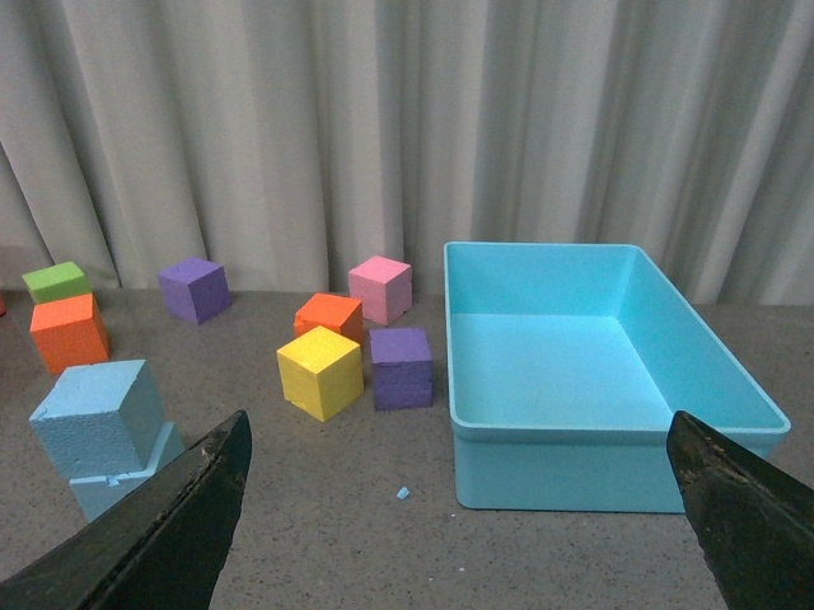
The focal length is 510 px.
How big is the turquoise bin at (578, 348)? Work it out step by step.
True size ≈ 28.4 cm
Edges: (449, 375), (753, 381)
Apparent size = √((753 − 449)² + (381 − 375)²) = 304 px
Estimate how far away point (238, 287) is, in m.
0.76
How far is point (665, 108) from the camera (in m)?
0.62
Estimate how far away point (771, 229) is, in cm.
69.8
